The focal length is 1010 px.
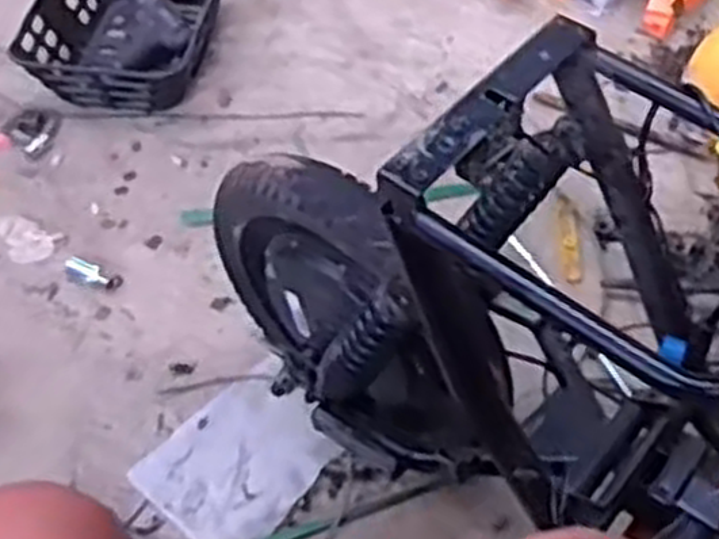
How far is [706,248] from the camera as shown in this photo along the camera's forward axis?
142.0 centimetres

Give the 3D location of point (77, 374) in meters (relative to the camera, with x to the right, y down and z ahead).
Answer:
(-0.357, 0.130, 1.374)

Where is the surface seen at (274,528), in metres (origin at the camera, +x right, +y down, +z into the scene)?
(-0.094, 0.299, 1.234)

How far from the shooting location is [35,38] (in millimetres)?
1647

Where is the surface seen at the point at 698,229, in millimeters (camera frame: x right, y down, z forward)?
(516, -61, 1490)

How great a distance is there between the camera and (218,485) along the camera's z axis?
1262mm

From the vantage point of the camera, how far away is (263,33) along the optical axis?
5.825ft

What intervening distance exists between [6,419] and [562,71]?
893mm

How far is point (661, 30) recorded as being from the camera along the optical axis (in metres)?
1.730

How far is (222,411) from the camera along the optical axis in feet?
4.355

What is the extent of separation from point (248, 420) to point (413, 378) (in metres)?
0.312

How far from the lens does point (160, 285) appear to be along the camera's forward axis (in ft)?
4.780

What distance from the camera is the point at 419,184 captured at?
656 millimetres

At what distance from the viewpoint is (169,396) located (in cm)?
134.5
